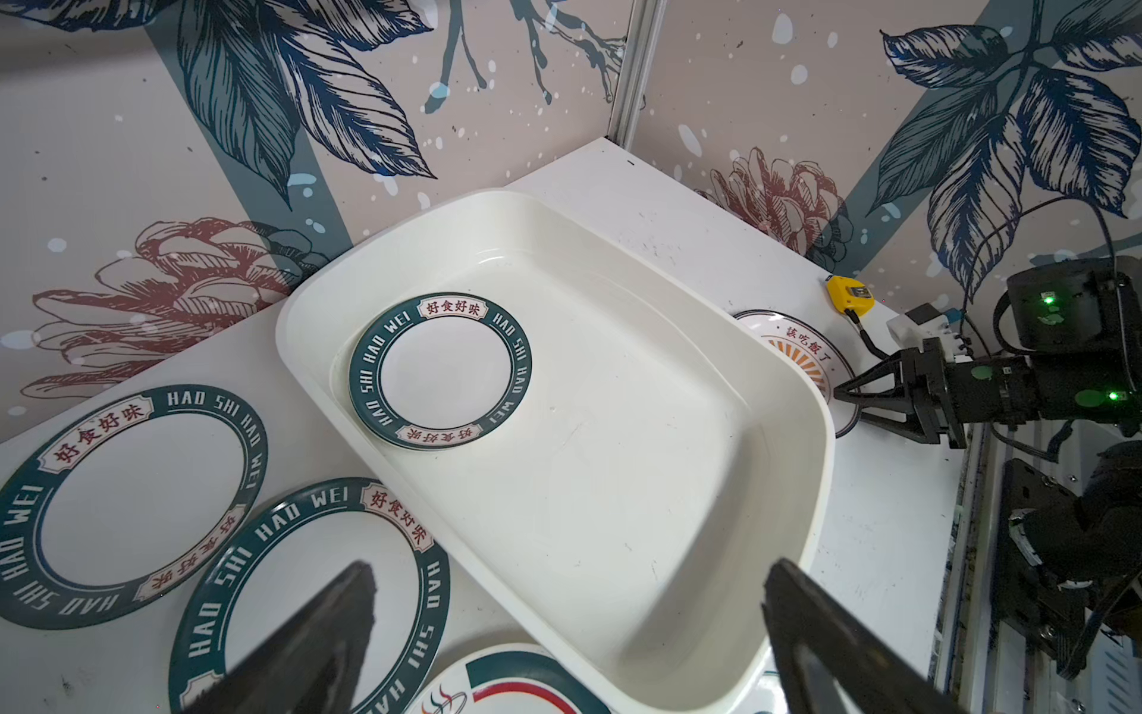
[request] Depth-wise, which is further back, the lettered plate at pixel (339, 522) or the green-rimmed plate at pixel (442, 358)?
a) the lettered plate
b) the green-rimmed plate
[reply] b)
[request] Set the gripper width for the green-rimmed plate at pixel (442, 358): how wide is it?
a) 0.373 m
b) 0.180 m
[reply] b)
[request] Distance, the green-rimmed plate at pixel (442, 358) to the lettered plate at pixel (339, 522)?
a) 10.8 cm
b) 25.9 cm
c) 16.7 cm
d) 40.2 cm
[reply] c)
